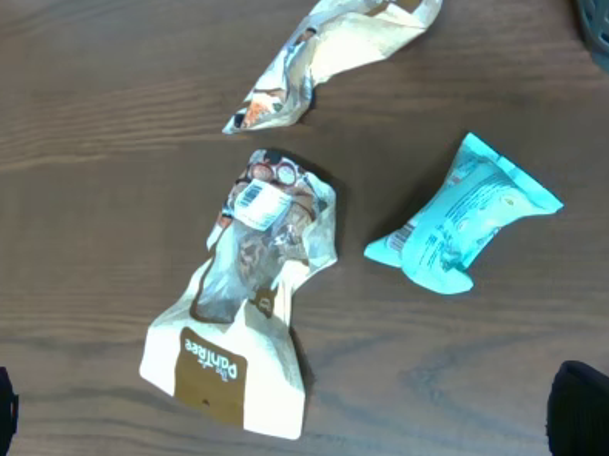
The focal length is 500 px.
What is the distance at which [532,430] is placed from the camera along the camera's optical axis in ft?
1.17

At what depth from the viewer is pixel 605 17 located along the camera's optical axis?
0.36 metres

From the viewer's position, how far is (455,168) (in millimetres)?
385

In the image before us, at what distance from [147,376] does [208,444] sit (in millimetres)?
78

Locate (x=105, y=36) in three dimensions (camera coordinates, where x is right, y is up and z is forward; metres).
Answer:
(-0.231, 0.224, 0.556)

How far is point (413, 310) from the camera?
394mm

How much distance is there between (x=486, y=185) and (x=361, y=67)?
173mm

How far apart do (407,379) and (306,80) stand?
0.854 ft

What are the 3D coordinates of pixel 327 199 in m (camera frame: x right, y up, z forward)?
(0.017, 0.022, 0.393)

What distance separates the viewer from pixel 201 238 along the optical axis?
0.45m

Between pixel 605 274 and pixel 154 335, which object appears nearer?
pixel 605 274

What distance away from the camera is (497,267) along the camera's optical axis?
1.281ft

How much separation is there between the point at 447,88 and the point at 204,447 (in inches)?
14.24

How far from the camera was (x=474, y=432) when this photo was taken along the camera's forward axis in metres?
0.36

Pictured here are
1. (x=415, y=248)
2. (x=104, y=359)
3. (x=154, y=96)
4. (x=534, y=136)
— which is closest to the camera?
(x=415, y=248)

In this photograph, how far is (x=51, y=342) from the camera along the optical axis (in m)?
0.46

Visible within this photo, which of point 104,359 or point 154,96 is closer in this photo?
point 104,359

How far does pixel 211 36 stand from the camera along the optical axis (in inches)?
20.40

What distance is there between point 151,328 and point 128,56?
31.1 cm

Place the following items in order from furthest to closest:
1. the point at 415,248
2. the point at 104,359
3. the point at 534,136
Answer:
the point at 104,359 > the point at 534,136 > the point at 415,248

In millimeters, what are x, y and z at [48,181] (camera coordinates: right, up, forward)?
(-278, 51, 515)

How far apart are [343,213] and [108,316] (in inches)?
9.28

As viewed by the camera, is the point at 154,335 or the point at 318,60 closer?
the point at 154,335
